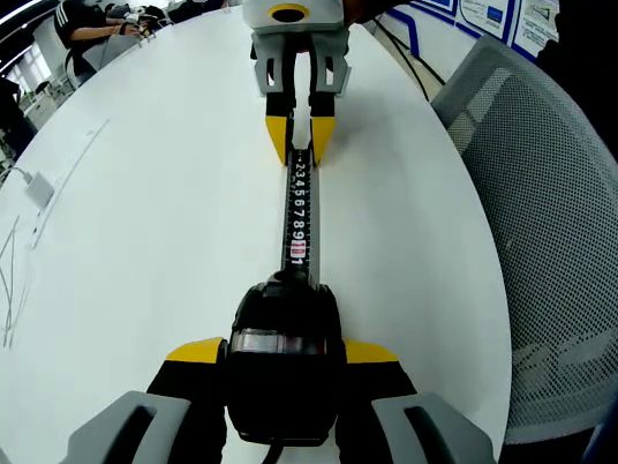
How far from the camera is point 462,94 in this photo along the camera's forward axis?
24.7 cm

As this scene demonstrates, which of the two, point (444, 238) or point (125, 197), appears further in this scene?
point (125, 197)

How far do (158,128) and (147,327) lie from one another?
279 mm

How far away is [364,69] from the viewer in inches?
13.96

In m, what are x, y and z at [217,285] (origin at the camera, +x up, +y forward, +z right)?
(-0.041, 0.174, -0.070)

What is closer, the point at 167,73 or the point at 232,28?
the point at 167,73

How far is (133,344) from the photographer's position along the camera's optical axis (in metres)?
0.144

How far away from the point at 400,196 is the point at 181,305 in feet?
0.690

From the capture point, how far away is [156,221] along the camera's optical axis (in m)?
0.203

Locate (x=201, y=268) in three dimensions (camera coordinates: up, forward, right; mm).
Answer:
(-29, 181, -86)

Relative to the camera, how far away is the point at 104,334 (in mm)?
145

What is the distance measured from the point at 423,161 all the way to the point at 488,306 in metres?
0.163

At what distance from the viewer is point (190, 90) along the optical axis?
1.106 ft

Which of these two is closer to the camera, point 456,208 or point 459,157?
point 456,208

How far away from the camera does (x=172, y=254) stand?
0.610 ft

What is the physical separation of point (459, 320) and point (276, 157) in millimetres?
227

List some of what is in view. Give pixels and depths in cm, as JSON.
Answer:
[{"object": "tape measure", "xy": [285, 354], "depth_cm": 8.5}]

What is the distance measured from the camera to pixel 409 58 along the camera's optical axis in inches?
91.16
